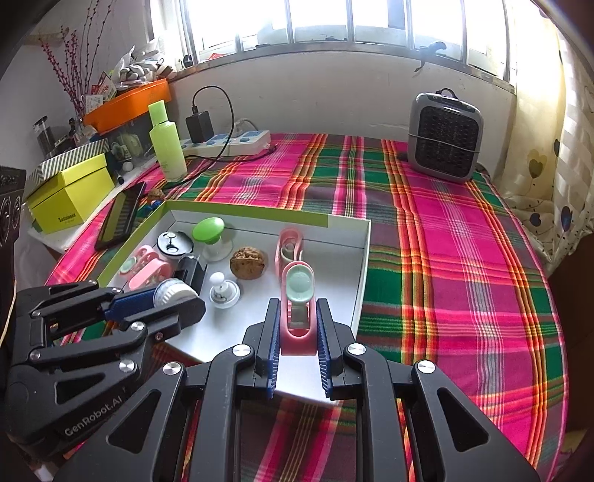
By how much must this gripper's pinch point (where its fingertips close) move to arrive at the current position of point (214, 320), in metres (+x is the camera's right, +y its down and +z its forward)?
(-0.067, 0.022, 0.044)

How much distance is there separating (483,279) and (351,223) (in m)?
0.15

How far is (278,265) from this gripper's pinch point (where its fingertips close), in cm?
6.6

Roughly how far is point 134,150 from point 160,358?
57.0 centimetres

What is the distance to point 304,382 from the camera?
5.32 inches

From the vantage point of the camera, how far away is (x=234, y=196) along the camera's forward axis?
0.30 metres

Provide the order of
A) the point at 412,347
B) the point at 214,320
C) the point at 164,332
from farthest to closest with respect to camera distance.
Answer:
the point at 214,320 > the point at 412,347 > the point at 164,332

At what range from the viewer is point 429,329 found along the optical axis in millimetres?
148

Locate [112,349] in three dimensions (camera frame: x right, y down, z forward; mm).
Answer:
(-79, 44, 68)

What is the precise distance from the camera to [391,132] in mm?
468

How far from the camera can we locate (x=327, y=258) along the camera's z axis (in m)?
0.21

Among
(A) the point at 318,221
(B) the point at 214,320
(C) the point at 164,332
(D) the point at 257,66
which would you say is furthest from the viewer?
(D) the point at 257,66

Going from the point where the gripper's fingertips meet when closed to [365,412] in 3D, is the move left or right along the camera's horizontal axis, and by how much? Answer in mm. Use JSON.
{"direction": "right", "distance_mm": 19}

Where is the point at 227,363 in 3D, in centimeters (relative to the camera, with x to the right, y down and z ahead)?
(-2.4, 4.0, 7.0)

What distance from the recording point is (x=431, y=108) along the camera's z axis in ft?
0.76

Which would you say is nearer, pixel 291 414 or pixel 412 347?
pixel 291 414

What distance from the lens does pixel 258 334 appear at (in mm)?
90

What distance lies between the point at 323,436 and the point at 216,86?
2.275ft

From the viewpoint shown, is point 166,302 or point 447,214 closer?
point 166,302

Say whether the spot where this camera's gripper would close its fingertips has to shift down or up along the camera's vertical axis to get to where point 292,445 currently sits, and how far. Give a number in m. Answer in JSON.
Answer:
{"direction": "down", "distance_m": 0.088}

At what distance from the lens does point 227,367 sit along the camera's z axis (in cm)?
6.9

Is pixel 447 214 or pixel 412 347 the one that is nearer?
pixel 412 347

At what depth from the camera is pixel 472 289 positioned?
0.544ft

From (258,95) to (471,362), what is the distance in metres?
0.64

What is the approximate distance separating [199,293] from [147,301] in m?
0.07

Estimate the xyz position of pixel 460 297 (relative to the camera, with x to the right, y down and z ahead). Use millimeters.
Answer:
(149, 43, 163)

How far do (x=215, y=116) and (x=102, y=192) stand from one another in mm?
367
